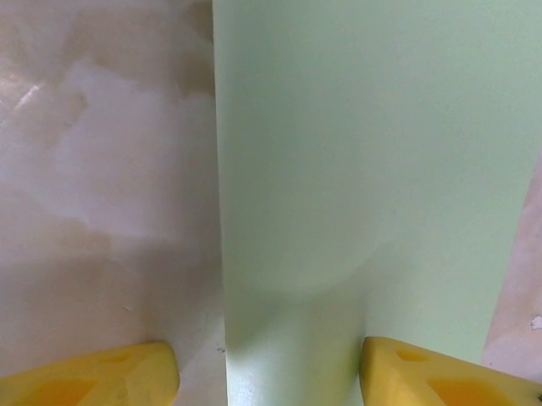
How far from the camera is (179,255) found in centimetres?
8.1

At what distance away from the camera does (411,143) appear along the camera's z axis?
8.9 cm

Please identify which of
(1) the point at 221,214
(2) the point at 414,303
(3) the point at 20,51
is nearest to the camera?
(3) the point at 20,51

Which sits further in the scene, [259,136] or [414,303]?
[414,303]

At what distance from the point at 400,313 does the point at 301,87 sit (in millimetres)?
67

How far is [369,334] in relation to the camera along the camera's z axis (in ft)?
0.34

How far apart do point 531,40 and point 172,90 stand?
83 millimetres

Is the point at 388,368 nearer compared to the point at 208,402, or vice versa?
the point at 388,368

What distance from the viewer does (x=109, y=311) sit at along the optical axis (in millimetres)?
80

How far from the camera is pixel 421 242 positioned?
0.10 metres

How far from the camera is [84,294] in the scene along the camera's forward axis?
7.7cm

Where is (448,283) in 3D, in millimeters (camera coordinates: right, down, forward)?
(50, 23, 110)

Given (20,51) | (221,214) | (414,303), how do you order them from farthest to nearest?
(414,303), (221,214), (20,51)

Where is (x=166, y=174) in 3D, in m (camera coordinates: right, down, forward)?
(-0.020, -0.005, 0.074)

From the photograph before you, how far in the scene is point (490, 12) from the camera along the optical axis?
0.09m

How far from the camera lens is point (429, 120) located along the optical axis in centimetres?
8.9

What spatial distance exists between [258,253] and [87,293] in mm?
36

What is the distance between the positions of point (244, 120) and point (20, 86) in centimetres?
3.8

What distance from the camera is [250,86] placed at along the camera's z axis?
0.238ft

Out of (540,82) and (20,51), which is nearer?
(20,51)

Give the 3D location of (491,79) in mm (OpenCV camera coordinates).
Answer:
(51, -28, 92)

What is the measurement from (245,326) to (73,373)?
0.04m

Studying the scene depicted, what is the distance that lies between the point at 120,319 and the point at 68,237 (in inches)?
0.85
